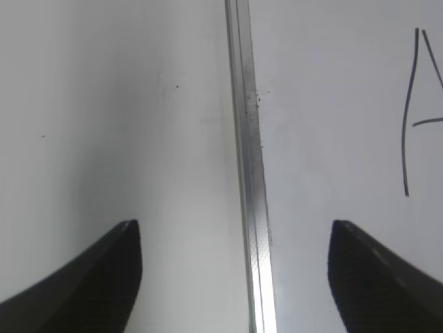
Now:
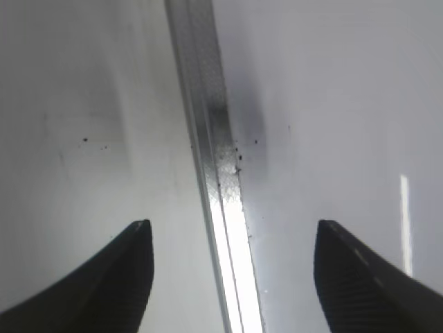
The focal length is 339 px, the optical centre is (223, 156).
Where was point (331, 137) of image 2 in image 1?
[317, 106]
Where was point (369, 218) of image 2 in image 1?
[342, 156]
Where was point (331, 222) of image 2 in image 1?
on the gripper
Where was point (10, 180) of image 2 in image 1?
[144, 108]
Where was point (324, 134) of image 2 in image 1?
[313, 104]
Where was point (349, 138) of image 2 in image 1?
[328, 108]
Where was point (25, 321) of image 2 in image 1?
on the gripper
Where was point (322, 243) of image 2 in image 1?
on the gripper
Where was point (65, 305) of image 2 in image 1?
on the gripper
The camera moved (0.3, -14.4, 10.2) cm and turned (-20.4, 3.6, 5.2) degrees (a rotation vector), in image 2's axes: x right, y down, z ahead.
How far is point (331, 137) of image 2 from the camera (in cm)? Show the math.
Same point in image 1: (317, 106)
Lens distortion: small
With the camera's turn undone = (317, 106) rotated by (20.4, -3.6, -5.2) degrees = (294, -37)
Disparity in y = -37 - 137 = -174 px
Pixels from centre = -37 - 156 = -193 px
Depth = (focal length * move down - pixels from centre * move ahead) / disparity = (339 * (-14.4) - (-193) * 10.2) / (-174) = (-4881.6 - (-1968.6)) / (-174) = -2913 / (-174) = 16.7 cm
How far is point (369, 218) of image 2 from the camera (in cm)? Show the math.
Same point in image 1: (342, 156)
Lens distortion: small
With the camera's turn undone = (342, 156) rotated by (20.4, -3.6, -5.2) degrees = (320, 21)
Disparity in y = 21 - 218 = -197 px
Pixels from centre = 21 - 156 = -135 px
Depth = (focal length * move down - pixels from centre * move ahead) / disparity = (339 * (-14.4) - (-135) * 10.2) / (-197) = (-4881.6 - (-1377)) / (-197) = -3504.6 / (-197) = 17.8 cm
